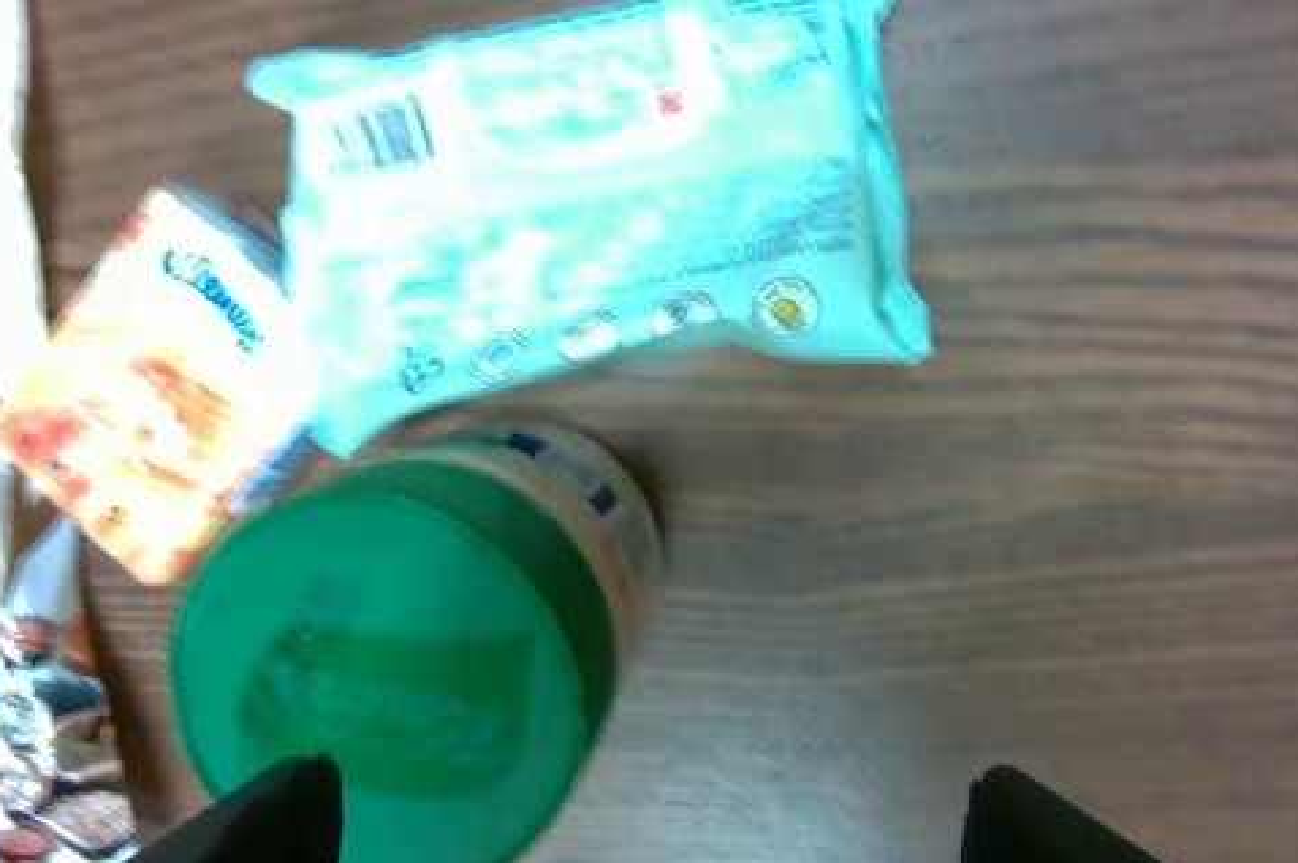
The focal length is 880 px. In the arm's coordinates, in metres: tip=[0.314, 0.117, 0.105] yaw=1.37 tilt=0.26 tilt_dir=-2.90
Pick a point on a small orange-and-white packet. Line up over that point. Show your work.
Small orange-and-white packet: pixel (150, 422)
Spot straight below the gripper: (714, 543)
Offset right in the image ≈ -0.122 m
Offset up in the image ≈ 0.028 m
Image right, in the arm's axes = (cos(yaw), sin(yaw)) = (cos(1.37), sin(1.37)) = (0.199, 0.980)
Image up, in the arm's axes = (-sin(yaw), cos(yaw)) = (-0.980, 0.199)
Move = offset right · image right + offset up · image up = -0.122 · (0.199, 0.980) + 0.028 · (-0.980, 0.199) = (-0.052, -0.114) m
Target = tip + move = (0.314, 0.117) + (-0.052, -0.114) = (0.262, 0.003) m
Distance to move = √((-0.052)² + (-0.114)²) = 0.125 m
Lined up to begin with (within 0.02 m)? 0.125 ≥ 0.02, so no
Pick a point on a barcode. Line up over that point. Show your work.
Barcode: pixel (384, 139)
Spot straight below the gripper: (714, 543)
Offset right in the image ≈ -0.065 m
Offset up in the image ≈ 0.085 m
Image right, in the arm's axes = (cos(yaw), sin(yaw)) = (cos(1.37), sin(1.37)) = (0.199, 0.980)
Image up, in the arm's axes = (-sin(yaw), cos(yaw)) = (-0.980, 0.199)
Move = offset right · image right + offset up · image up = -0.065 · (0.199, 0.980) + 0.085 · (-0.980, 0.199) = (-0.096, -0.047) m
Target = tip + move = (0.314, 0.117) + (-0.096, -0.047) = (0.218, 0.070) m
Distance to move = √((-0.096)² + (-0.047)²) = 0.107 m
Lined up to begin with (within 0.02 m)? 0.107 ≥ 0.02, so no
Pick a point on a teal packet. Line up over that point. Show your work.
Teal packet: pixel (596, 180)
Spot straight below the gripper: (714, 543)
Offset right in the image ≈ -0.023 m
Offset up in the image ≈ 0.076 m
Image right, in the arm's axes = (cos(yaw), sin(yaw)) = (cos(1.37), sin(1.37)) = (0.199, 0.980)
Image up, in the arm's axes = (-sin(yaw), cos(yaw)) = (-0.980, 0.199)
Move = offset right · image right + offset up · image up = -0.023 · (0.199, 0.980) + 0.076 · (-0.980, 0.199) = (-0.079, -0.007) m
Target = tip + move = (0.314, 0.117) + (-0.079, -0.007) = (0.235, 0.110) m
Distance to move = √((-0.079)² + (-0.007)²) = 0.079 m
Lined up to begin with (within 0.02 m)? 0.079 ≥ 0.02, so no
